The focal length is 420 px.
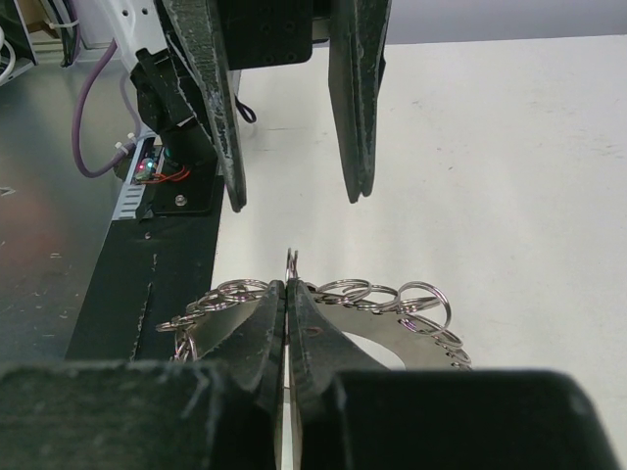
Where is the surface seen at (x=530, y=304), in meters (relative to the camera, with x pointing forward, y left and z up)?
(0.402, -0.201, -0.064)

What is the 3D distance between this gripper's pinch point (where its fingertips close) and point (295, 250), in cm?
29.2

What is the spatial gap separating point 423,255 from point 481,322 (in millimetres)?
85

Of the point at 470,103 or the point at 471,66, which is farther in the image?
the point at 471,66

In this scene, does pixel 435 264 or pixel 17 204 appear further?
pixel 17 204

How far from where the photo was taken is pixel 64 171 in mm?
525

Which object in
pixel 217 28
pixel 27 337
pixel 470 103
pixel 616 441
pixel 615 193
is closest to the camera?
pixel 217 28

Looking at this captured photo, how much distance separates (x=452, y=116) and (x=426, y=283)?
0.893ft

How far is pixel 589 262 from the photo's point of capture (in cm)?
43.0

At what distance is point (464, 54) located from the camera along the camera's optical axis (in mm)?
669

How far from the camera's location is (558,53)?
26.13 inches

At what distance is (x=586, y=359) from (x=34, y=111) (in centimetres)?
75.0

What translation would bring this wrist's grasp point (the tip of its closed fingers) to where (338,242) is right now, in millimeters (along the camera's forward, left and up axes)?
(300, -35, 11)

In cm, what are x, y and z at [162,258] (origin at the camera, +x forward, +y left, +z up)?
(44.0, 16.1, -2.4)

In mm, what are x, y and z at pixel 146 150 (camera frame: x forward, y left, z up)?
(550, 222, 112)

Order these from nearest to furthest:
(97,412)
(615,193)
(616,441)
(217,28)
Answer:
1. (97,412)
2. (217,28)
3. (616,441)
4. (615,193)

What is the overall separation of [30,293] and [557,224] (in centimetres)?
55.4

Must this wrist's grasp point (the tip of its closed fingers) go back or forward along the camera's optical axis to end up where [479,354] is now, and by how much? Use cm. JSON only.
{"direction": "forward", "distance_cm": 22.3}

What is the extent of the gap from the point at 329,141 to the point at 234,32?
0.373 metres

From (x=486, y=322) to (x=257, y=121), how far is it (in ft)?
1.253

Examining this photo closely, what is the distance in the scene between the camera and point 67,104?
24.29 inches

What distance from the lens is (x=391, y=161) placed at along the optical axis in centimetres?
52.3

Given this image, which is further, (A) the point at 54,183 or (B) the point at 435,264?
(A) the point at 54,183

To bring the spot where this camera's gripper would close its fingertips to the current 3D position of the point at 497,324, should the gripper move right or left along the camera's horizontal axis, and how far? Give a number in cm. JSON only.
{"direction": "right", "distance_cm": 17.5}

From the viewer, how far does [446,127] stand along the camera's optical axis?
1.840ft

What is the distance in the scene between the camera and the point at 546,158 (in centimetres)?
52.3

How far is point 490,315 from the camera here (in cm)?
39.5
